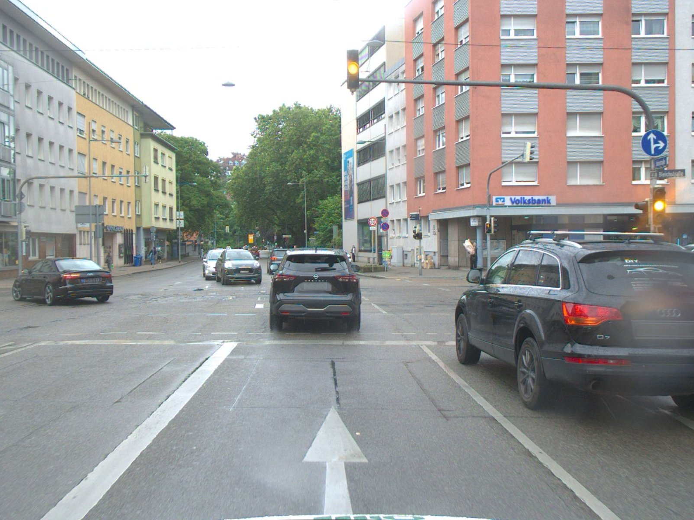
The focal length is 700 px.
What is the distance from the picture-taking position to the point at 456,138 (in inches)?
1737

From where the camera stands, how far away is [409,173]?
2079 inches

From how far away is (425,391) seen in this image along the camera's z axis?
26.2 ft

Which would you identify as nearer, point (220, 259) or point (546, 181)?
point (220, 259)

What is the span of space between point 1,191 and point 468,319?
117 feet

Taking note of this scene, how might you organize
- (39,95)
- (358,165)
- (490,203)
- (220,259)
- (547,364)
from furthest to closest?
(358,165), (39,95), (490,203), (220,259), (547,364)

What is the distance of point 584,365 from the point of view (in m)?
6.27

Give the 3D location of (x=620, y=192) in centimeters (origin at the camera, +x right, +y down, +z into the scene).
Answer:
(1631, -387, 4210)

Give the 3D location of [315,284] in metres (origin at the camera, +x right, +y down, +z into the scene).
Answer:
(-0.58, 0.44, 12.97)

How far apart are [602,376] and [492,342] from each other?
251 cm

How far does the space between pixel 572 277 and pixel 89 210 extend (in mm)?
46833

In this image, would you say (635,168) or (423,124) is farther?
(423,124)

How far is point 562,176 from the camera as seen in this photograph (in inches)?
1651

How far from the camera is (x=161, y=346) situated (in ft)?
37.9

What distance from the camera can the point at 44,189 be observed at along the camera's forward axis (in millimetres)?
46518

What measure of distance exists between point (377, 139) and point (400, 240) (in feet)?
35.3

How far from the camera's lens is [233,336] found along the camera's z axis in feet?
42.6

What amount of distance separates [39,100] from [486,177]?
29.7 metres

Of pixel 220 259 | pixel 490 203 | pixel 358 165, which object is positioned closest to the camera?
pixel 220 259

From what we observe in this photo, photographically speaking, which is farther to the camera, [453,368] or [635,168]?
[635,168]

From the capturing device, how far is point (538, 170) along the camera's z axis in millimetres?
41880

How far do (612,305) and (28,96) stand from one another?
45.7 meters

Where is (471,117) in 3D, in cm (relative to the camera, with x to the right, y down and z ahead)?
(738, -808, 4166)
